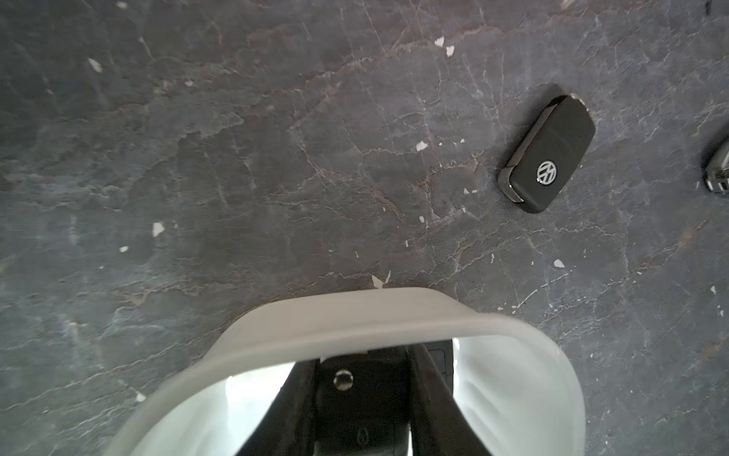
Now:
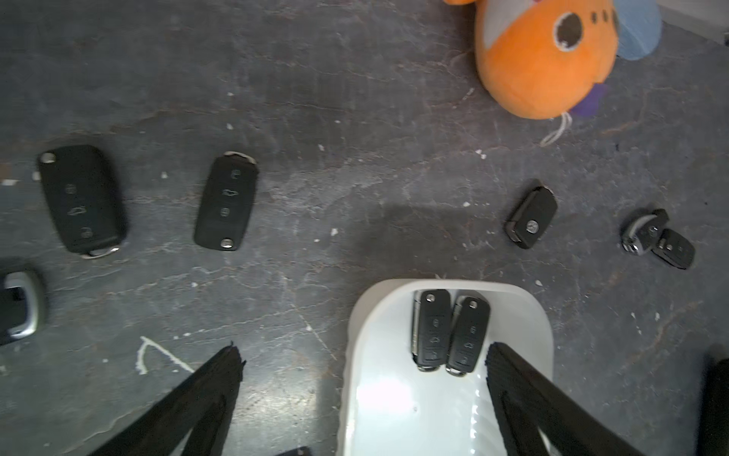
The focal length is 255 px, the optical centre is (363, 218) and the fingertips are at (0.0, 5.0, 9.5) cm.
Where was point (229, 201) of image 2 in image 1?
out of view
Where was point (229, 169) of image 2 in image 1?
out of view
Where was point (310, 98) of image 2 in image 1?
out of view
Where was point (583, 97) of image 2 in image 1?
out of view
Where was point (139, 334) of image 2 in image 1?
out of view
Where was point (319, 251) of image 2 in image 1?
[133, 268]
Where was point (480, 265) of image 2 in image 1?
[453, 249]
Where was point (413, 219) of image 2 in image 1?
[318, 186]
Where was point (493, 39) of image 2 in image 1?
out of view
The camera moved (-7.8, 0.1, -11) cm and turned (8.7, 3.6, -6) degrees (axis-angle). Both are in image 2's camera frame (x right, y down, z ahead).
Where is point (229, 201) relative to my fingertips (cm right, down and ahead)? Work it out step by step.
In image 1: out of view, so can't triangulate
Estimated depth ~ 18.6 cm
Right of the camera = (x - centre x) * depth / focal length = (229 - 363) * 18.6 / 255 = -9.8 cm
Down from the camera = (y - centre y) * depth / focal length = (201 - 218) * 18.6 / 255 = -1.2 cm
Offset = (right, down, depth) - fingertips = (-9.8, -1.2, 18.6) - (0.0, 5.0, 9.5) = (-9.8, -6.2, 9.1) cm
Between the fingers? no
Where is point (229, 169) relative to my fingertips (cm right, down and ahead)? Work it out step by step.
In image 1: out of view, so can't triangulate
Estimated depth ~ 18.7 cm
Right of the camera ~ -9.8 cm
Down from the camera ~ -3.4 cm
Offset = (right, down, depth) - fingertips = (-9.8, -3.4, 18.7) - (0.0, 5.0, 9.5) = (-9.8, -8.4, 9.2) cm
Between the fingers? no
